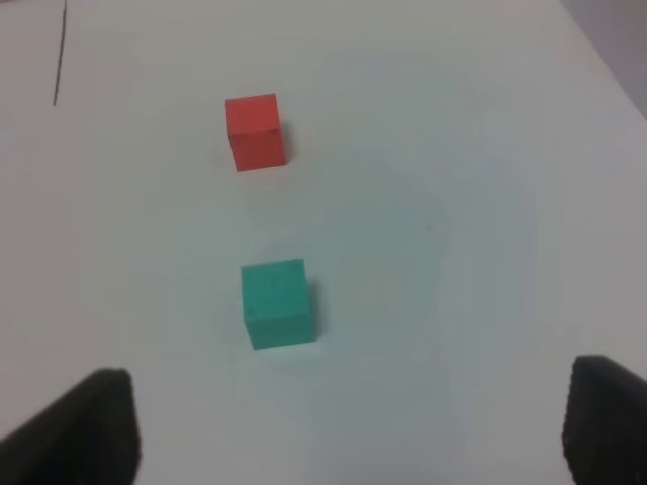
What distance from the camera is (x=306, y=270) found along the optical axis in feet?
1.405

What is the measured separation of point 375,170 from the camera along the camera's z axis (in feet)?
1.593

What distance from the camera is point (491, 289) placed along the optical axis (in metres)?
0.416

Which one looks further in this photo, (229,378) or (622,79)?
(622,79)

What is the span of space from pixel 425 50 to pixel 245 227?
0.857 feet

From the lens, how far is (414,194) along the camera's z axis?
1.540 ft

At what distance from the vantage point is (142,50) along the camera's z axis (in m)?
0.585

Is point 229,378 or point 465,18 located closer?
point 229,378

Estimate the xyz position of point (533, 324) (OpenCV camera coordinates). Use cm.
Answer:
(13.4, 5.3, 39.9)

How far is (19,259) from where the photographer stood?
17.20 inches

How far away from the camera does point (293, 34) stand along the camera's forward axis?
597mm

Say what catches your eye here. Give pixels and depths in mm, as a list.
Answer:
- teal-green cube (275, 304): 352 mm
- red cube (255, 132): 444 mm

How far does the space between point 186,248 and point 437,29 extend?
0.334 metres

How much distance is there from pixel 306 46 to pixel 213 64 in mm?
89

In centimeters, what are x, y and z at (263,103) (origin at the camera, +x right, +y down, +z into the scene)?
(-4.6, -10.4, 45.8)

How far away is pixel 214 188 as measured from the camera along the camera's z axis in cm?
47.6

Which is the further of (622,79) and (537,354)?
(622,79)

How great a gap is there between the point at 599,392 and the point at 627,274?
0.354 m
